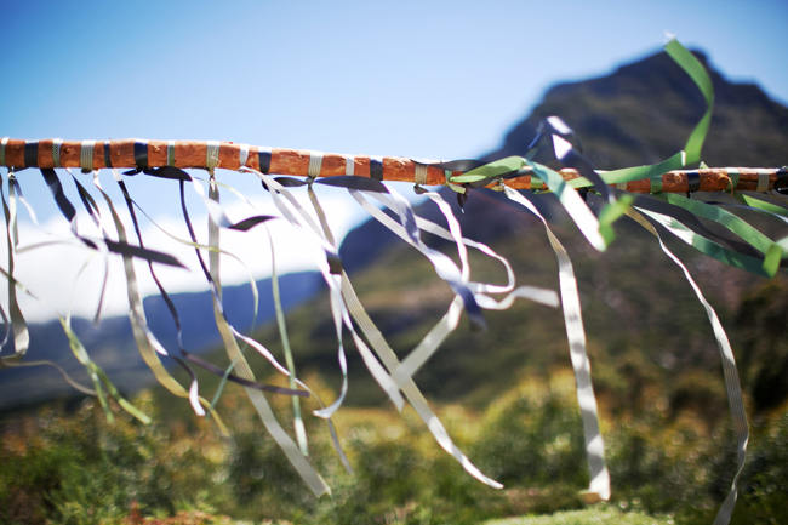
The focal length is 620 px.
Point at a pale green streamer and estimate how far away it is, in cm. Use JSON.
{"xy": [247, 371], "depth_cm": 74.7}
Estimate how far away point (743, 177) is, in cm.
87.8
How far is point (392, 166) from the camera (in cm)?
82.0
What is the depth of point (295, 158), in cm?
80.1
